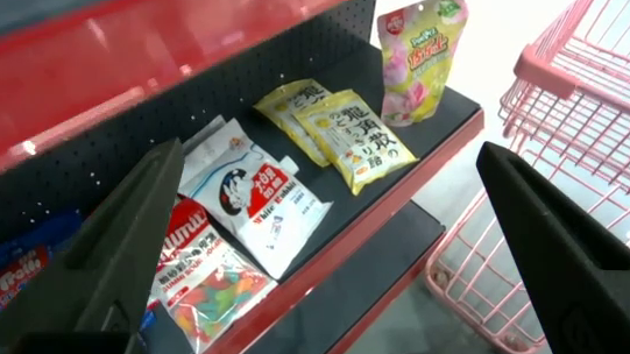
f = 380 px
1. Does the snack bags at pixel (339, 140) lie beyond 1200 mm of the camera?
No
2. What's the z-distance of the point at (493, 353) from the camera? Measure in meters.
0.943 m
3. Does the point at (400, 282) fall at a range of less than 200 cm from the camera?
Yes
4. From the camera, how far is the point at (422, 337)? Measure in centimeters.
95.7 cm
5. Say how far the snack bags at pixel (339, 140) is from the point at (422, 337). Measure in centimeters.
59.6 cm
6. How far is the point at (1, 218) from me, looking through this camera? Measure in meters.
0.498 m
